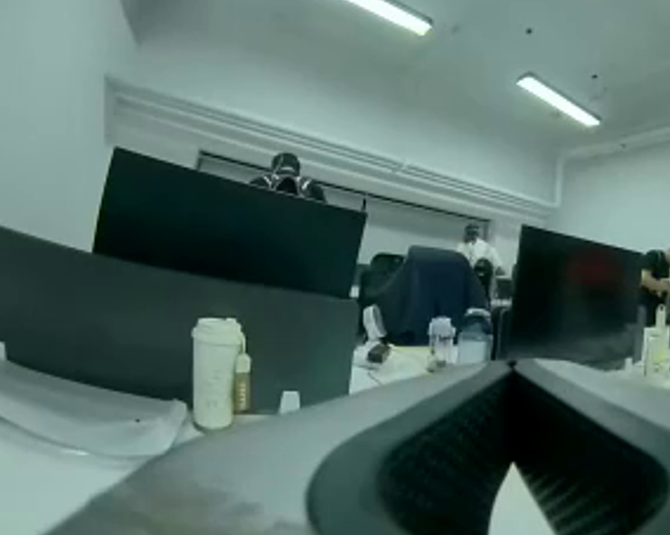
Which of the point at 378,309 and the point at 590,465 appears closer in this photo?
the point at 590,465

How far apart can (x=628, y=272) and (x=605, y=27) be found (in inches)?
105.53

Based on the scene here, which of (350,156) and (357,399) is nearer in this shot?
(357,399)

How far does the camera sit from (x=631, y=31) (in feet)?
6.01

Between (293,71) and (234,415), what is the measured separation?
335.6 centimetres

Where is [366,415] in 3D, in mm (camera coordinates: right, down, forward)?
(6, 35, 86)

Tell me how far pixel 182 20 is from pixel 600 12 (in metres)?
3.86

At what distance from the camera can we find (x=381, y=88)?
3.49m

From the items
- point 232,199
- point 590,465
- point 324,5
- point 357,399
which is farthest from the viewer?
point 324,5

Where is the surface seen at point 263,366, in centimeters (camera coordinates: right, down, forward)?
(-14.6, 19.4, 76.7)

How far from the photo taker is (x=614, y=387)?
0.08 metres

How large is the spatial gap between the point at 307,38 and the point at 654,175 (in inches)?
158.38

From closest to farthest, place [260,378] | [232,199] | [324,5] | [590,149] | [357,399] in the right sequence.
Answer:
[357,399], [260,378], [232,199], [324,5], [590,149]

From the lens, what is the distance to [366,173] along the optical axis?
3.57 metres

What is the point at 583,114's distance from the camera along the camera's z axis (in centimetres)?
256.8

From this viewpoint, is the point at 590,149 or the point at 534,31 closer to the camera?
the point at 534,31

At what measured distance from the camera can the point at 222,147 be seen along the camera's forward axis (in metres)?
3.44

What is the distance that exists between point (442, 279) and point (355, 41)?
9.758 feet

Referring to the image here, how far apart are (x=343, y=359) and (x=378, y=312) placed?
2.323 ft

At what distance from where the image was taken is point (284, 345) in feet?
2.53

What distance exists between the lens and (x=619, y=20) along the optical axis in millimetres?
1790

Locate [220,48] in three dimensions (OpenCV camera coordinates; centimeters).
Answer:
(-123.2, -195.2, 318.3)

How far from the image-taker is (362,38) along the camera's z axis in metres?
3.27
